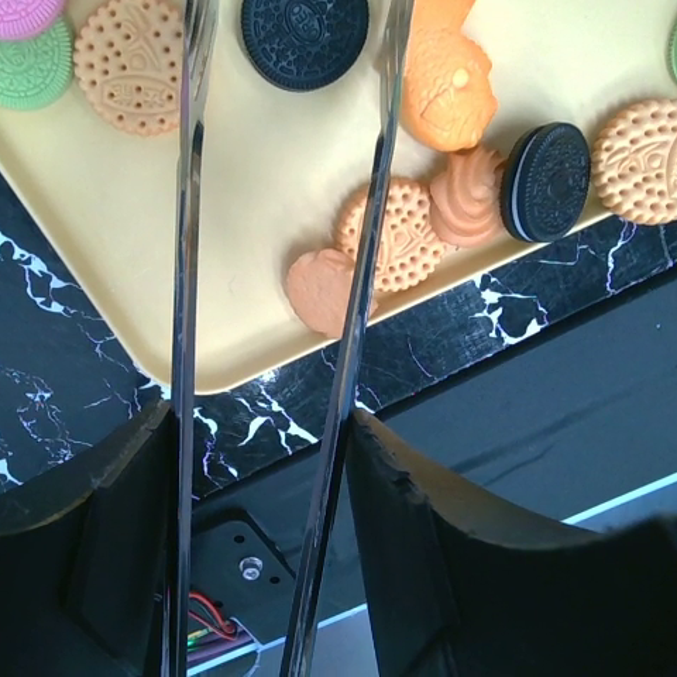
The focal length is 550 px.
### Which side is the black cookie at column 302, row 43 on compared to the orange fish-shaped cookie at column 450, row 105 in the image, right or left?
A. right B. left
B.

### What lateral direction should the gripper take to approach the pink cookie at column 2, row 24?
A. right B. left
B.

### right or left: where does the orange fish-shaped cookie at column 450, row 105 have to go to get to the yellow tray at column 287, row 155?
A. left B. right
A.

